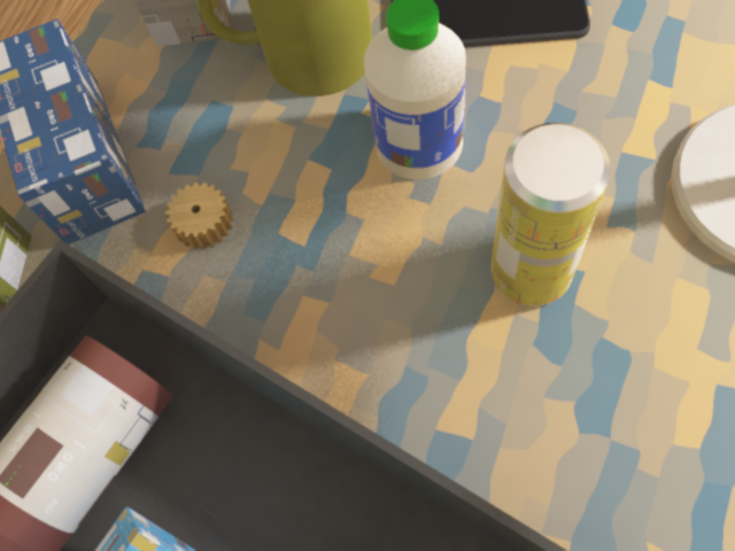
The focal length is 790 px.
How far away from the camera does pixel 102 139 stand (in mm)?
512

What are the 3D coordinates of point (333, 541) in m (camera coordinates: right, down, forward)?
(-0.020, 0.154, 0.457)

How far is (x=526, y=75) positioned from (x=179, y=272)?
29.0 cm

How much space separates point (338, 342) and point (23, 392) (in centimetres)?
20.2

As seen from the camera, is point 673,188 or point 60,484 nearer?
point 60,484

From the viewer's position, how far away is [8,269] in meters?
0.534

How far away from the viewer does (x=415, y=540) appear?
0.453 metres

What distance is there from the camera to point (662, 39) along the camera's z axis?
585 mm

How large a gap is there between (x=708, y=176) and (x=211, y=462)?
37.0 cm

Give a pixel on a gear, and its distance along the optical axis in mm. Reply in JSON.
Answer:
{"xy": [199, 216], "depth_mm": 534}

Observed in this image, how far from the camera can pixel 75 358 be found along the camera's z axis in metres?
0.455

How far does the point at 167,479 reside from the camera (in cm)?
48.1

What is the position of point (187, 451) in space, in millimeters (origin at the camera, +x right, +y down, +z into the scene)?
(-111, 109, 486)

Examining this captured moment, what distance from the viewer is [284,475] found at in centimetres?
47.5

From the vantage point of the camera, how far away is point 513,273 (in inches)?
18.57

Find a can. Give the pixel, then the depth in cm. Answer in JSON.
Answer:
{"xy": [547, 210], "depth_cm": 39.1}

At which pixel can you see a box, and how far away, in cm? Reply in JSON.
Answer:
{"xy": [59, 133], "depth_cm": 50.9}

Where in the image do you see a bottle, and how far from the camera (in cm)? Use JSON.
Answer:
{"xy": [416, 91], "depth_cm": 46.9}

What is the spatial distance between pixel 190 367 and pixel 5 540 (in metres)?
0.144
